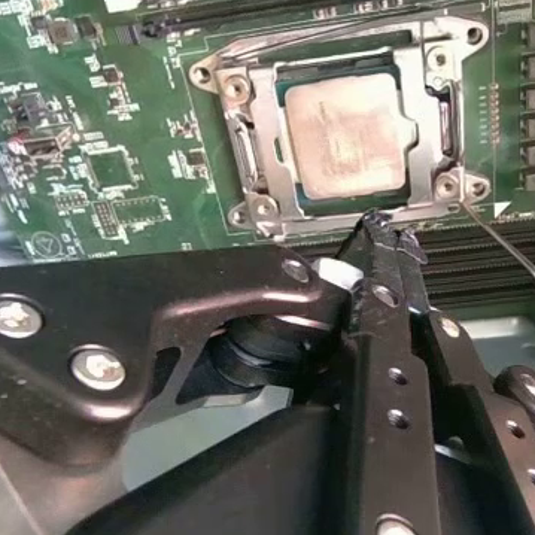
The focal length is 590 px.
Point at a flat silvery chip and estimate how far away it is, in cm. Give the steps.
Position in the image: (342, 143)
Endpoints: (292, 147), (414, 125)
Span in the image = √((414 - 292)² + (147 - 125)²) = 124 px
True span ≈ 4.4 cm
Distance = focal length × true span / span in the image = 590 × 4.4 / 124 = 20.9 cm
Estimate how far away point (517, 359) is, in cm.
24.5
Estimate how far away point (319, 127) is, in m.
0.207
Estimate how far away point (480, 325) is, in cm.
26.1
